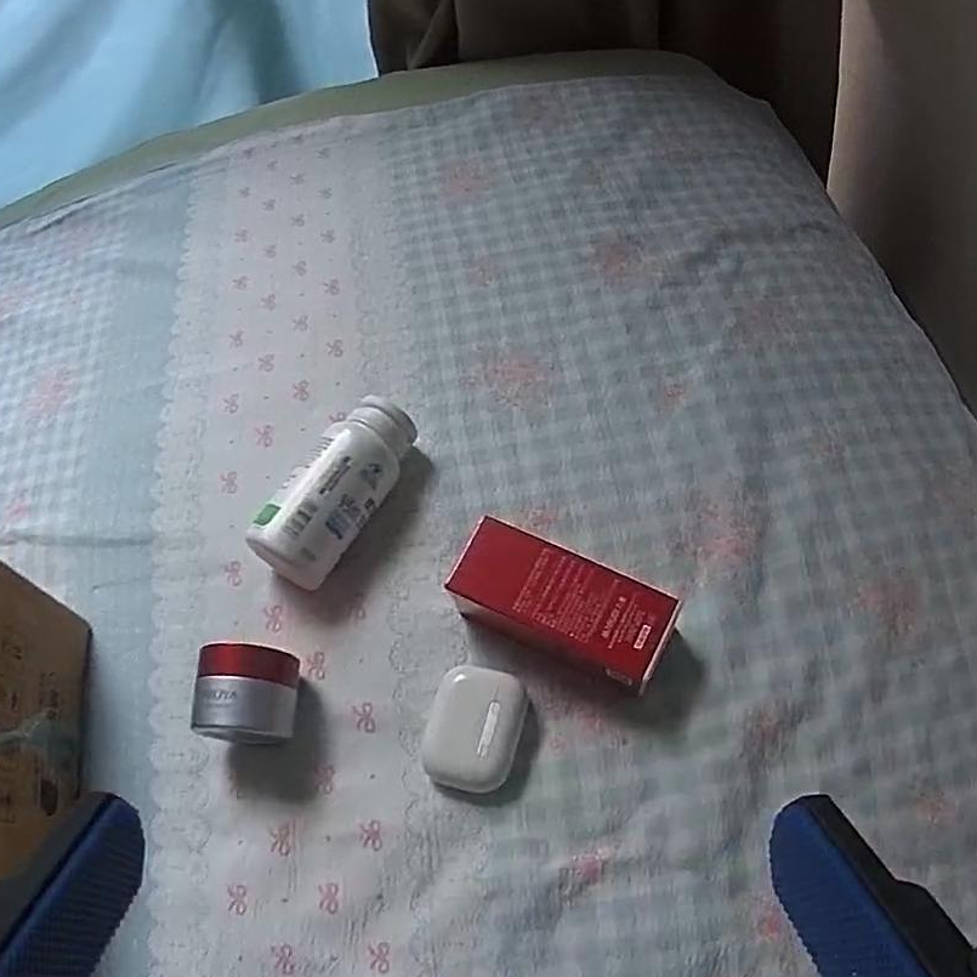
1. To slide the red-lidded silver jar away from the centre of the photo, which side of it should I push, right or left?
right
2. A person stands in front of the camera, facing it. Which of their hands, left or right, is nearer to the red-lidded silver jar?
right
